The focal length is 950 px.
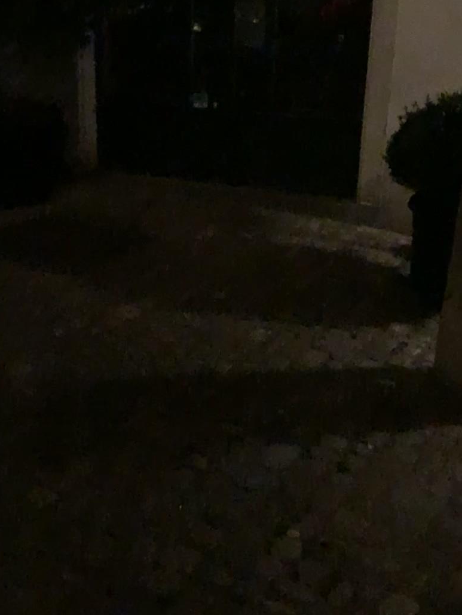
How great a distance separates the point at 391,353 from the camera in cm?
386

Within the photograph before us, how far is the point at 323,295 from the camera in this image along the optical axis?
4434 millimetres

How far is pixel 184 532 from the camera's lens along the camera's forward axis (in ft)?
8.46

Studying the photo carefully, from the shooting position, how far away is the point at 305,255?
4985mm

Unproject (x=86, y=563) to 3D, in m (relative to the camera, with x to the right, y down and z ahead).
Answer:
(-0.37, 0.65, 2.41)

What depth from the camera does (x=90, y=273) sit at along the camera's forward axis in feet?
14.8

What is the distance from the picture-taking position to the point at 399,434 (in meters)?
3.25

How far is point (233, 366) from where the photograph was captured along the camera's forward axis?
143 inches

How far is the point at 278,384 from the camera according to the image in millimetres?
3523

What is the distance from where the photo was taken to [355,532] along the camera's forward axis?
8.64ft

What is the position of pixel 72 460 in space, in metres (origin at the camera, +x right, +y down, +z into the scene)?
(-0.48, 0.47, 2.90)
